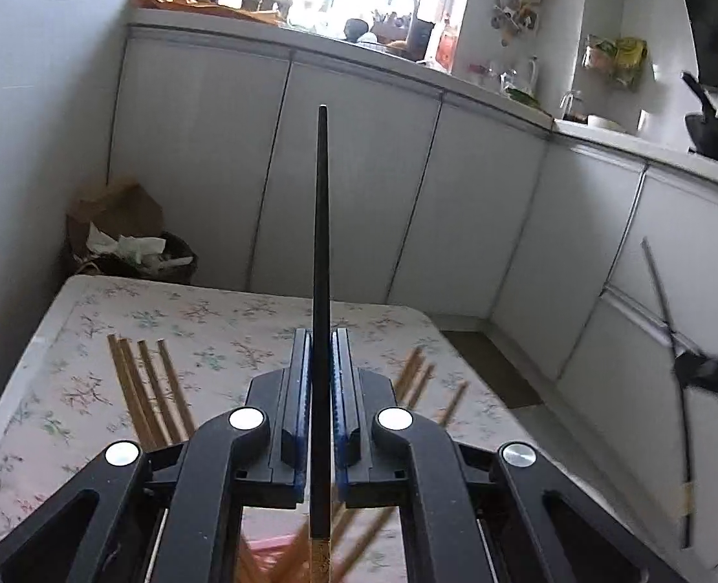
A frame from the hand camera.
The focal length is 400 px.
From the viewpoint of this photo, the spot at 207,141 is 83.0 cm away.
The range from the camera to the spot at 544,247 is 109.8 cm.
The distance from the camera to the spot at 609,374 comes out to 83.8 cm.
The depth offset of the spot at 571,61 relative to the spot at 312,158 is 31.2 cm.
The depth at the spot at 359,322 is 61.2 cm.
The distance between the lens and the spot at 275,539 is 18.6 cm.
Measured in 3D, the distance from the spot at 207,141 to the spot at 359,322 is 56.8 cm.
